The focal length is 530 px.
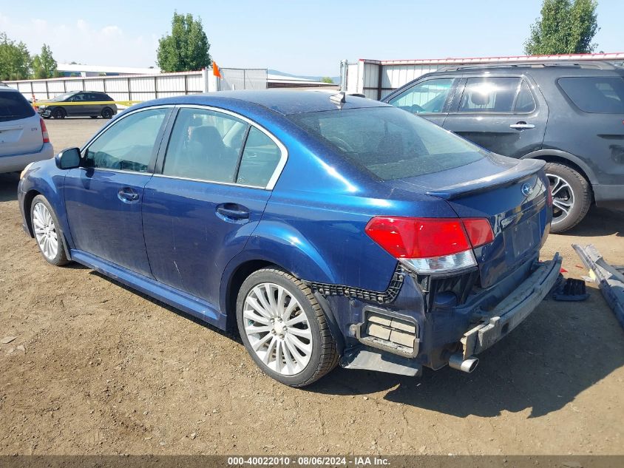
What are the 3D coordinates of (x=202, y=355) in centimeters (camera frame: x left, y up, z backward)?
(75, -84, -362)

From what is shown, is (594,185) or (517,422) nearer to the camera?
(517,422)

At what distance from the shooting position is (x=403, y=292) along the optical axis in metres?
2.54

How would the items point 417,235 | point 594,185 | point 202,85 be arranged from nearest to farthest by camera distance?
point 417,235
point 594,185
point 202,85

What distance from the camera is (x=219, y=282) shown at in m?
3.34

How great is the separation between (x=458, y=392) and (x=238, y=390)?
133 cm

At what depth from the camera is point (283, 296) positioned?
9.96ft

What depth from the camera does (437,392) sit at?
124 inches

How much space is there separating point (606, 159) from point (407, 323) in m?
4.43

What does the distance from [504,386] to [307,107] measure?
7.00ft

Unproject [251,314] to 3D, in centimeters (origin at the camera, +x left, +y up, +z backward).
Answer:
(38, -50, -325)

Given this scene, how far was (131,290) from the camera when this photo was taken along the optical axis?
15.5 ft

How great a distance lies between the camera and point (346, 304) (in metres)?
2.75

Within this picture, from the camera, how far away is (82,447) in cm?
274

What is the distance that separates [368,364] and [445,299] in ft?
1.82

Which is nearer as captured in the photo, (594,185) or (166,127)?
(166,127)

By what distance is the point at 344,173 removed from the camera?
2.80m

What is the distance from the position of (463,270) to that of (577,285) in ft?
7.61

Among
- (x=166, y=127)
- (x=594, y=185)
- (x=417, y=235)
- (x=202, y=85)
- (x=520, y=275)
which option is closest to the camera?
(x=417, y=235)

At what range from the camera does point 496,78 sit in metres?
6.52

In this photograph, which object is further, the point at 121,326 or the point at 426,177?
the point at 121,326

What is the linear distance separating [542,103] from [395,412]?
4.62m

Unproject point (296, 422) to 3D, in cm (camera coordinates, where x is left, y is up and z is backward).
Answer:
(8, -105, -292)
